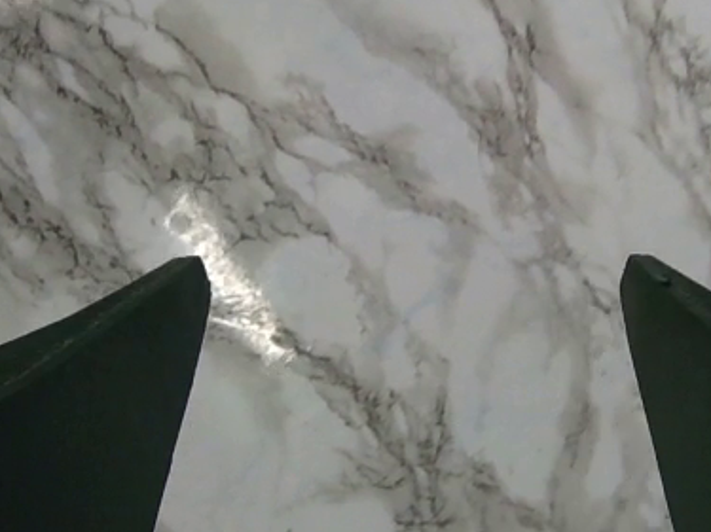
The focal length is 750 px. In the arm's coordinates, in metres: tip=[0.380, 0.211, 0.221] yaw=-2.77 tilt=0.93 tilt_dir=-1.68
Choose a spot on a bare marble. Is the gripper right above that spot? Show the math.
Bare marble: at (412, 131)
Where the gripper would land: (183, 191)
Offset right in the picture ≈ 0.111 m
Offset up in the picture ≈ 0.023 m
Picture right, in the arm's axes = (cos(yaw), sin(yaw)) = (cos(-2.77), sin(-2.77)) = (-0.932, -0.363)
Picture up, in the arm's axes = (-sin(yaw), cos(yaw)) = (0.363, -0.932)
Move = offset right × picture right + offset up × picture up = 0.111 × (-0.932, -0.363) + 0.023 × (0.363, -0.932) = (-0.095, -0.062) m
New position = tip + move = (0.380, 0.211) + (-0.095, -0.062) = (0.285, 0.149) m
Length of the move = √((-0.095)² + (-0.062)²) = 0.113 m
Lined up (within 0.02 m)? 0.113 ≥ 0.02, so no
